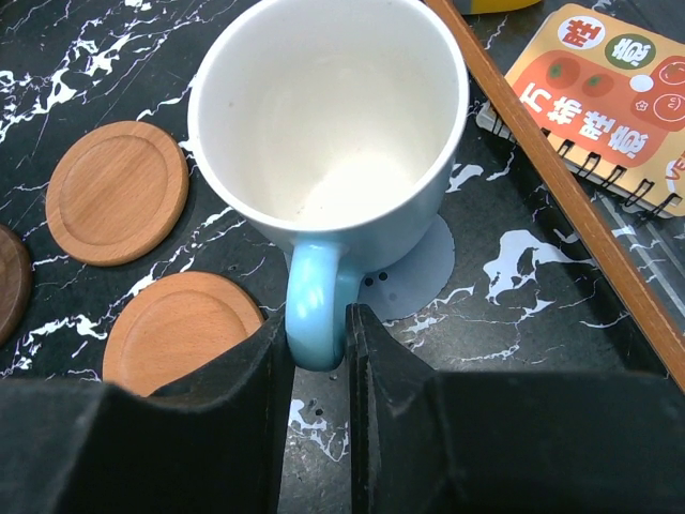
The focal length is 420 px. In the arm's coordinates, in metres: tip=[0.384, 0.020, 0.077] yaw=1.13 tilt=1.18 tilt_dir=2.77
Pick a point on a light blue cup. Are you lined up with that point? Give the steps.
Light blue cup: at (326, 111)
Spot straight below the gripper: (320, 308)
Gap right in the image ≈ 0.003 m
Gap up in the image ≈ 0.073 m
Image right, in the arm's axes = (cos(yaw), sin(yaw)) = (cos(1.13), sin(1.13)) = (0.427, 0.904)
Image up, in the arm's axes = (-sin(yaw), cos(yaw)) = (-0.904, 0.427)
Move = gap right × image right + gap up × image up = 0.003 × (0.427, 0.904) + 0.073 × (-0.904, 0.427) = (-0.065, 0.034) m
Target = tip + move = (0.384, 0.020) + (-0.065, 0.034) = (0.319, 0.054) m
Length of the move = √((-0.065)² + 0.034²) = 0.073 m
Lined up (within 0.02 m)? 0.073 ≥ 0.02, so no
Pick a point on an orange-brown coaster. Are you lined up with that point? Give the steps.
Orange-brown coaster: at (118, 190)
Spot straight below the gripper: (320, 308)
Gap right in the image ≈ -0.132 m
Gap up in the image ≈ 0.083 m
Image right, in the arm's axes = (cos(yaw), sin(yaw)) = (cos(1.13), sin(1.13)) = (0.427, 0.904)
Image up, in the arm's axes = (-sin(yaw), cos(yaw)) = (-0.904, 0.427)
Move = gap right × image right + gap up × image up = -0.132 × (0.427, 0.904) + 0.083 × (-0.904, 0.427) = (-0.131, -0.084) m
Target = tip + move = (0.384, 0.020) + (-0.131, -0.084) = (0.253, -0.064) m
Length of the move = √((-0.131)² + (-0.084)²) = 0.156 m
Lined up (within 0.02 m)? 0.156 ≥ 0.02, so no
